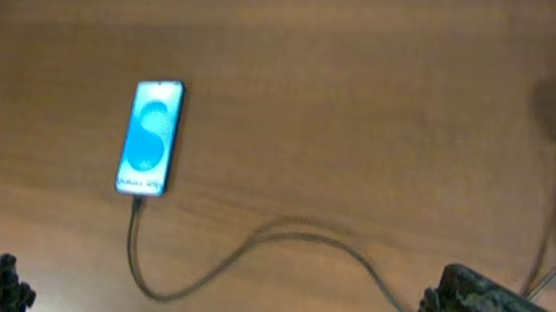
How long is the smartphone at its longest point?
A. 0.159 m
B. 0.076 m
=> A
